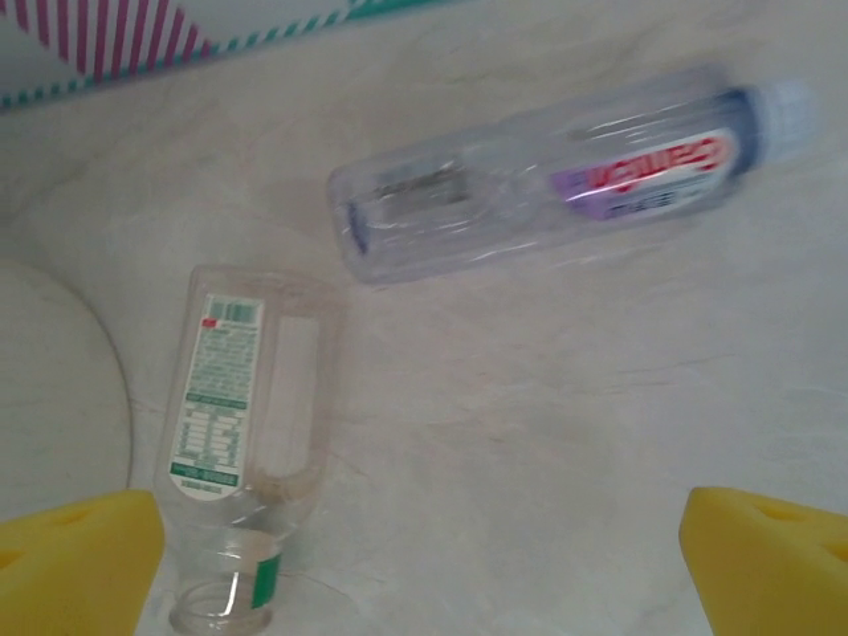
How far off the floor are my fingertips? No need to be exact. 14 cm
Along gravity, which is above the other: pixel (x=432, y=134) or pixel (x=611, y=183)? Pixel (x=611, y=183)
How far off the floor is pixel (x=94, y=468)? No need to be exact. 3 cm
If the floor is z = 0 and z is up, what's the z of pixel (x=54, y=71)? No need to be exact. 0 cm
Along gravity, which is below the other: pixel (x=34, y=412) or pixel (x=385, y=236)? Pixel (x=385, y=236)
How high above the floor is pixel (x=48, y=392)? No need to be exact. 5 cm
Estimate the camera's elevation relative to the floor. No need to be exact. 24 cm
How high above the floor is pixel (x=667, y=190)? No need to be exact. 5 cm
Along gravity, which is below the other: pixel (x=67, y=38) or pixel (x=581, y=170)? Pixel (x=67, y=38)
